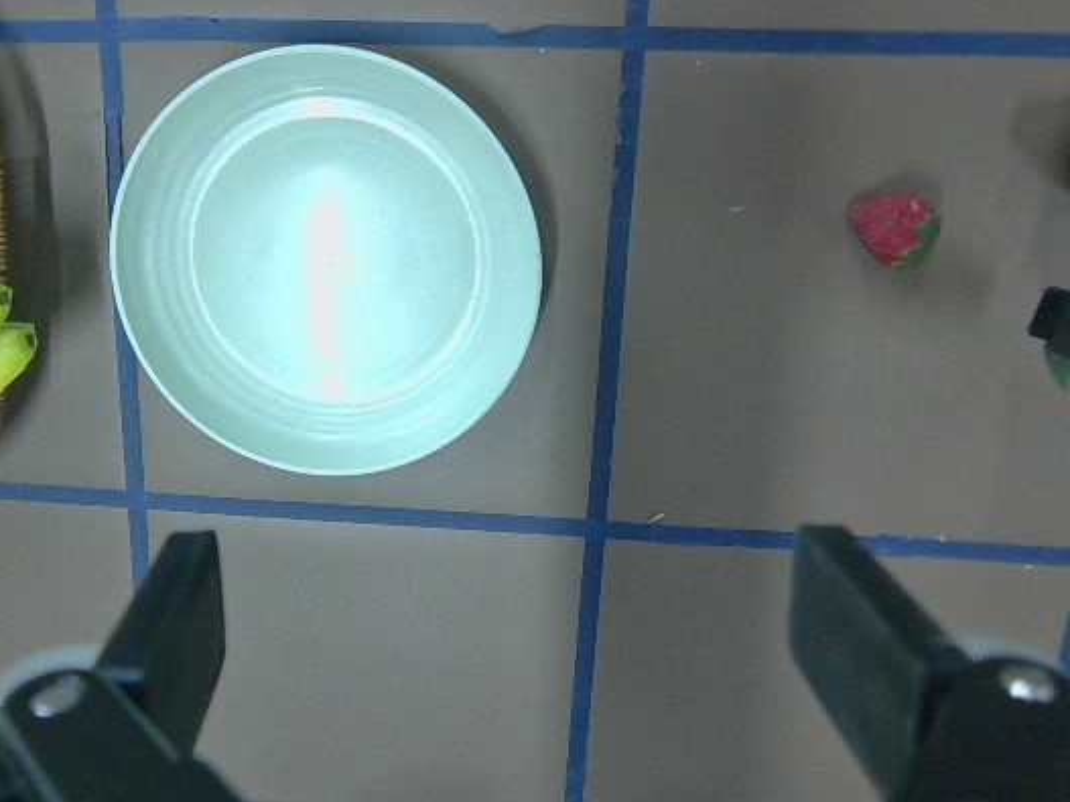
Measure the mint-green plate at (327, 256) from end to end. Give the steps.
True size ≈ 19.7 cm
Endpoints: (326, 47), (326, 474)
Apparent size = 474 − 47 = 427 px
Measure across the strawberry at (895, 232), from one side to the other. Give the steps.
True size ≈ 3.1 cm
Endpoints: (895, 193), (895, 266)
Apparent size = 266 − 193 = 73 px
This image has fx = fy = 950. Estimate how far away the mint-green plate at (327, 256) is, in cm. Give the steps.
Distance from the camera = focal length × true size ÷ apparent size = 950 × 19.7 ÷ 427 = 43.8 cm
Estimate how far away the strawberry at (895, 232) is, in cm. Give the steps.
Distance from the camera = focal length × true size ÷ apparent size = 950 × 3.1 ÷ 73 = 40.3 cm
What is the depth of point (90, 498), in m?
0.499
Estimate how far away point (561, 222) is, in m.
0.438
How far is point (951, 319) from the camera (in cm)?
43.4
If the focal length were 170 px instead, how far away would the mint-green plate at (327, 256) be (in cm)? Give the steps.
Distance from the camera = focal length × true size ÷ apparent size = 170 × 19.7 ÷ 427 = 7.8 cm
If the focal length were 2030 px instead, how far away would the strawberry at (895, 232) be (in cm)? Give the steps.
Distance from the camera = focal length × true size ÷ apparent size = 2030 × 3.1 ÷ 73 = 86.2 cm
